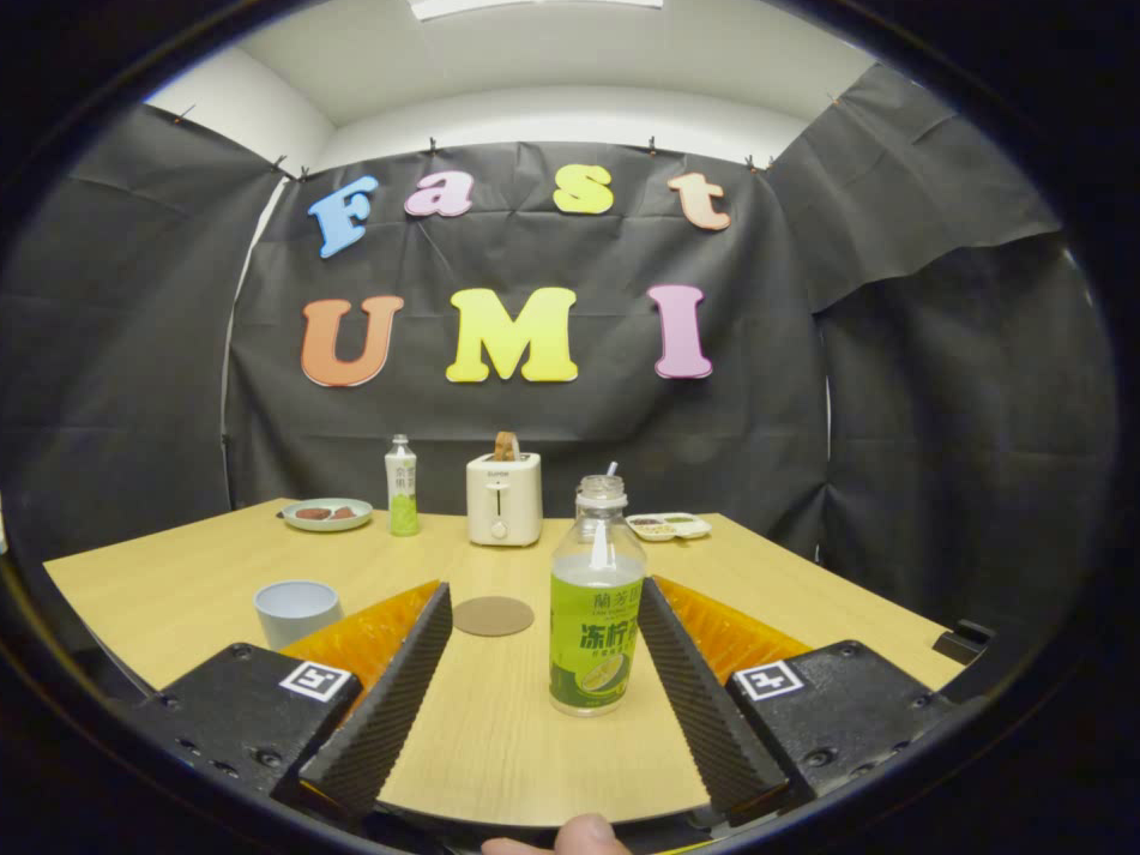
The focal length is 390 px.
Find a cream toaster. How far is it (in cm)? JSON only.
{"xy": [505, 515], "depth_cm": 65.2}
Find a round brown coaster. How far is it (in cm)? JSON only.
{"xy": [488, 616], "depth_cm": 39.3}
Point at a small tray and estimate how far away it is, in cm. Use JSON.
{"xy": [659, 527], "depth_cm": 74.1}
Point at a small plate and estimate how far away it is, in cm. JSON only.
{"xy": [355, 521], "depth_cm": 70.4}
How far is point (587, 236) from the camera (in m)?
0.968
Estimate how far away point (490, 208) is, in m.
0.969
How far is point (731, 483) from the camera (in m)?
0.914
